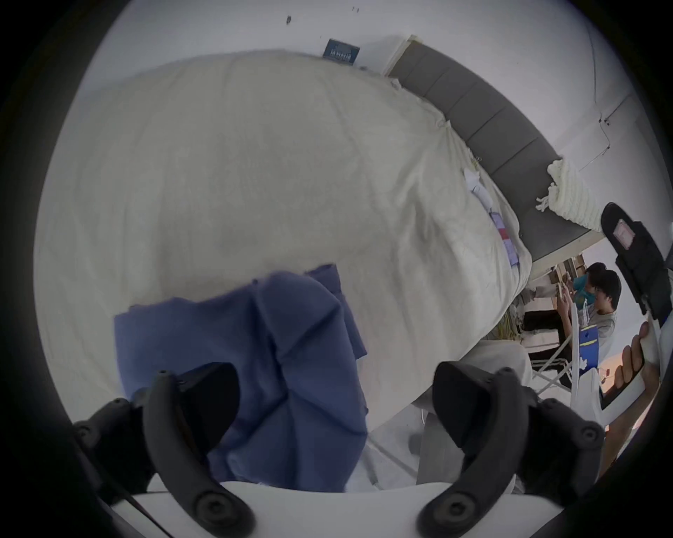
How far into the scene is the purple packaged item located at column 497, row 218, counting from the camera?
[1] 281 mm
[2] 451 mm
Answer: 2
